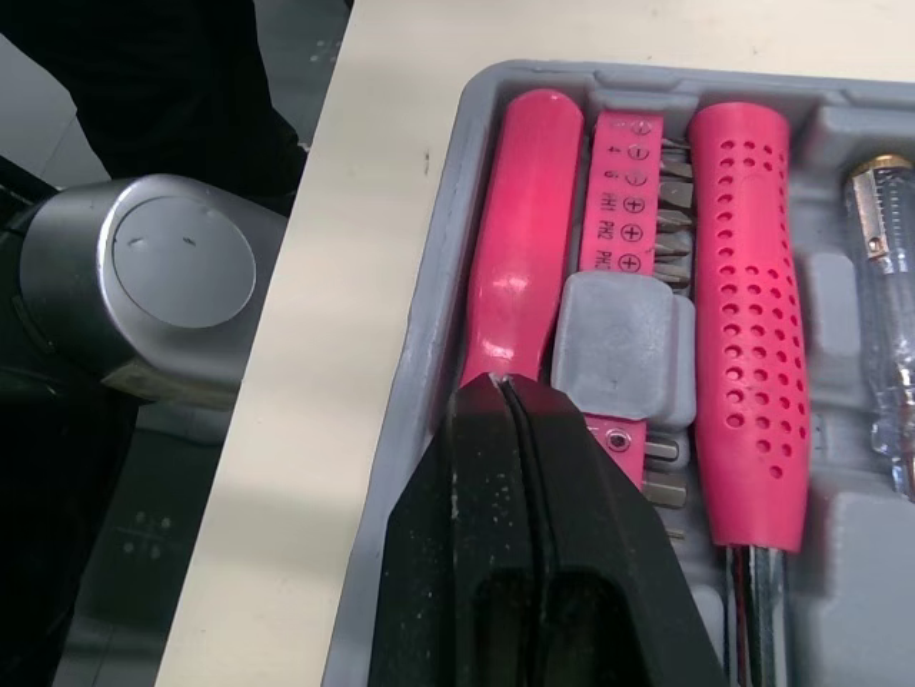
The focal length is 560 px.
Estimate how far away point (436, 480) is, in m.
0.067
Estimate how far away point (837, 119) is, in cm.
12.4
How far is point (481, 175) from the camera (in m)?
0.132
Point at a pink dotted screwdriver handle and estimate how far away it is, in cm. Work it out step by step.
Location: (751, 371)
Opposite edges: (698, 328), (801, 326)
Size in the image = sqrt((801 - 698)**2 + (328 - 326)**2) = 103 px
Actual size ~ 2.0 cm
Depth = focal length * actual size / size in the image = 560 * 2.0 / 103 = 10.9 cm
